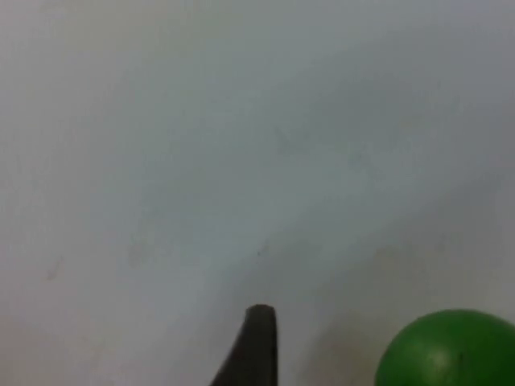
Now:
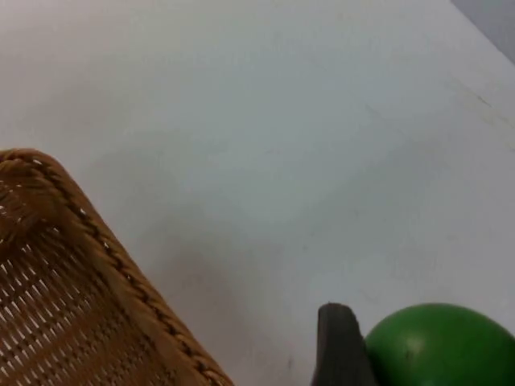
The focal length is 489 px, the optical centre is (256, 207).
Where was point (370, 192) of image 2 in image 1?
[301, 90]
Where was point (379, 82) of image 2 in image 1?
out of view
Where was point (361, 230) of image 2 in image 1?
[280, 194]
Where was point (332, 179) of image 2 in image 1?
[199, 64]
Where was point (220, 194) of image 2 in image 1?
out of view
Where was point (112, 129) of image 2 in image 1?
out of view
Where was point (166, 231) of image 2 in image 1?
out of view
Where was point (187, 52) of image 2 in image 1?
out of view
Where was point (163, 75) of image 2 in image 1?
out of view
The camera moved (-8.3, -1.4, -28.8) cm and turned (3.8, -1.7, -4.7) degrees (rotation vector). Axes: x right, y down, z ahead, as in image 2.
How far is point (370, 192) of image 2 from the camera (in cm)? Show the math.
In image 1: (301, 90)
Lens distortion: small
With the camera's turn undone = (301, 90) rotated by (-3.8, 1.7, 4.7) degrees = (323, 128)
Shift in y = 128 - 192 = -64 px
Pixels from centre = 128 - 207 = -79 px
Depth = (focal length × move down - pixels from centre × move ahead) / shift = (489 × (-1.4) - (-79) × (-28.8)) / (-64) = (-684.6 - 2275.2) / (-64) = -2959.8 / (-64) = 46.2 cm
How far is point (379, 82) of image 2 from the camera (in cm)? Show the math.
In image 1: out of view, so can't triangulate
Estimated depth ≈ 50.0 cm
